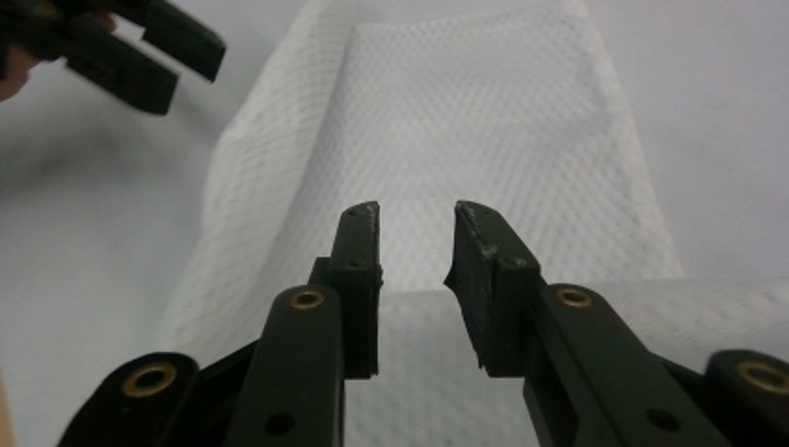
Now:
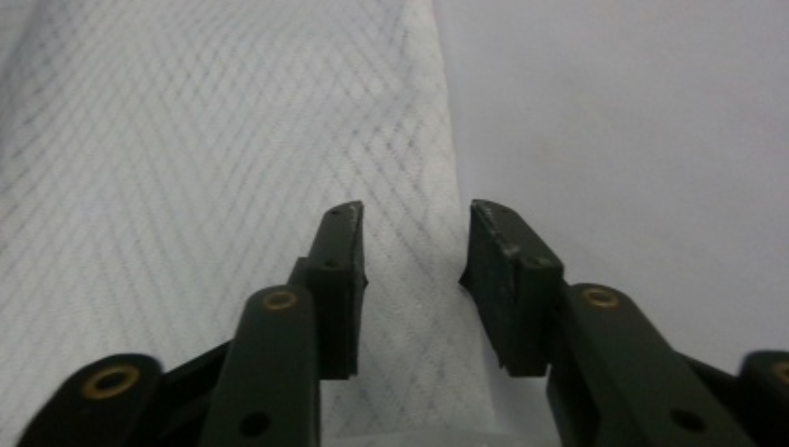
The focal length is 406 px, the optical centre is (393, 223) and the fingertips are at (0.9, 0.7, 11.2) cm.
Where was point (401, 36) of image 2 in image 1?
[592, 80]
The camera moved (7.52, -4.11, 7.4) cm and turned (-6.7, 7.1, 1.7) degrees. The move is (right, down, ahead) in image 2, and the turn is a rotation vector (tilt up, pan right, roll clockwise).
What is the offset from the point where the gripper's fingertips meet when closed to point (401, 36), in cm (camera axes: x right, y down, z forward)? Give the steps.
Same point in image 1: (592, 80)
Lens distortion: small
Without the rotation = (592, 80) rotated by (6.7, -7.1, -1.7) degrees = (536, 28)
Shift in x = 536 - 401 = 135 px
Pixels from centre = 536 - 393 = 143 px
Depth = (focal length * move right - pixels from centre * move ahead) / shift = (406 * 7.52 - 143 * 7.4) / 135 = (3053.12 - 1058.2) / 135 = 1994.92 / 135 = 14.8 cm
Right of the camera = (x - centre x) * depth / focal length = (401 - 393) * 14.8 / 406 = 0.3 cm
Down from the camera = (y - centre y) * depth / focal length = (36 - 223) * 14.8 / 406 = -6.8 cm
From the fingertips = (right, down, depth) - fingertips = (0.3, -6.8, 14.8) - (0.9, 0.7, 11.2) = (-0.6, -7.5, 3.6) cm
Between the fingers? no
